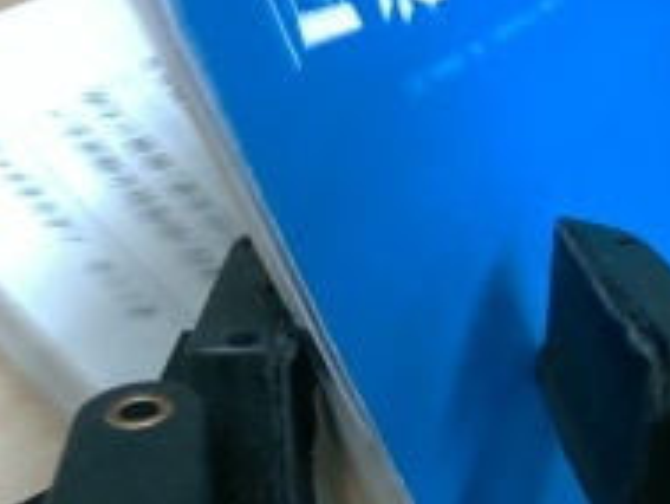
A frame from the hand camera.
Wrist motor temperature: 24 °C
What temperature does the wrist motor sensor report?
The wrist motor sensor reports 24 °C.
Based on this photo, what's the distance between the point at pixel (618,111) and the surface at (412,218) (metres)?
0.058 m.
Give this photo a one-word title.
Gripping
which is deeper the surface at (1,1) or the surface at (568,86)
The surface at (1,1).
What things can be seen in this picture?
A blue cover with white markings, white printed pages, and two black gripper fingers are in view.
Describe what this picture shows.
A close-up shows a black two-fingered gripper around a bright blue cover with white markings, with blurry printed white pages to the left.
